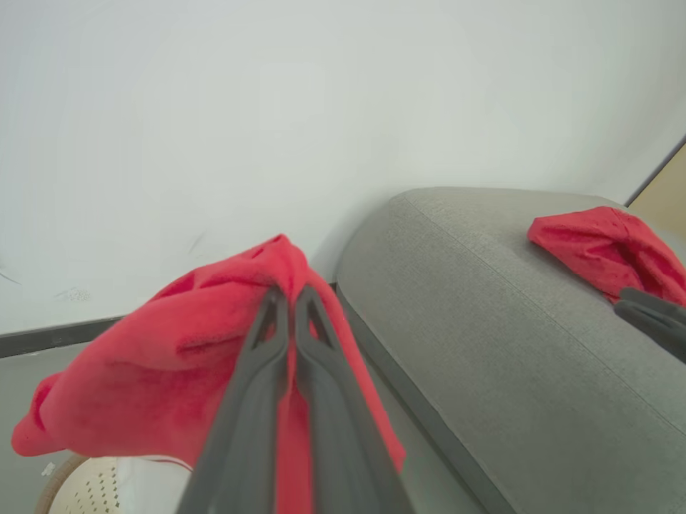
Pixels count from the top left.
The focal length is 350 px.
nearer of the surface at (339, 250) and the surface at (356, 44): surface at (356, 44)
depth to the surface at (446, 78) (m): 0.543
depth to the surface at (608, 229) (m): 0.445
